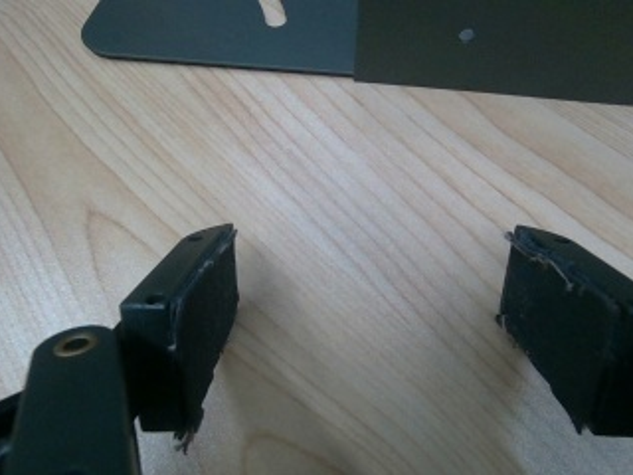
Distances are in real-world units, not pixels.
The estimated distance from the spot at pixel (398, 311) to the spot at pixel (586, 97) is 0.10 m.
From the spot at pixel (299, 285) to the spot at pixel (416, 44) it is 0.08 m.
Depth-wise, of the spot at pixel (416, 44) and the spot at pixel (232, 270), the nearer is the spot at pixel (232, 270).
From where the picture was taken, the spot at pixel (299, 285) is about 0.11 m away.
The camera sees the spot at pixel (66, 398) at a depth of 0.05 m.
